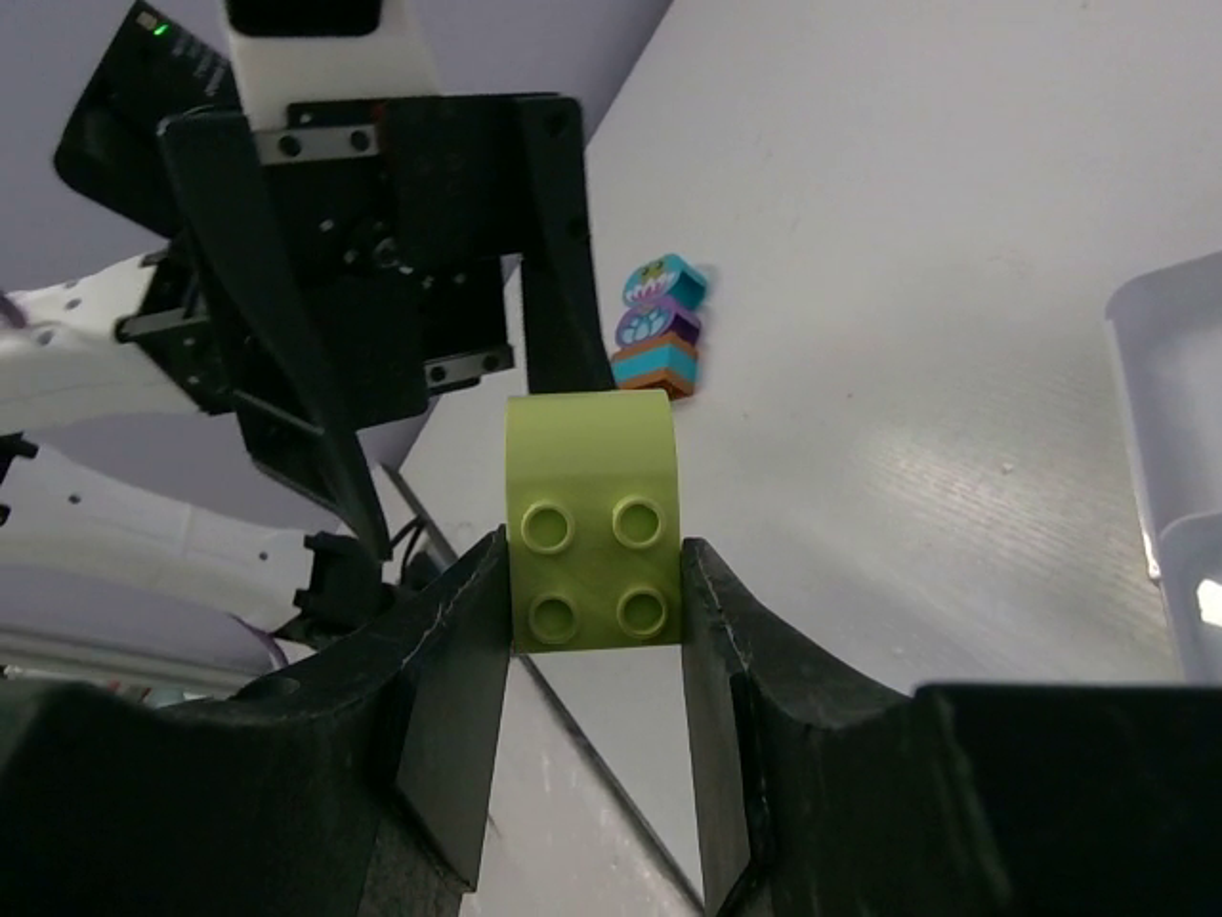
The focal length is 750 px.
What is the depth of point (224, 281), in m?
0.184
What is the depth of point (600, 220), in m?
0.747
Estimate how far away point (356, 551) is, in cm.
60.3
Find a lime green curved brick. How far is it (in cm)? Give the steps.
Location: (592, 467)
Endpoints: (588, 395), (598, 648)
Apparent size = sqrt((598 - 588)**2 + (648 - 395)**2) = 253 px
Real size ~ 4.7 cm
Depth = focal length * real size / apparent size = 750 * 4.7 / 253 = 13.9 cm
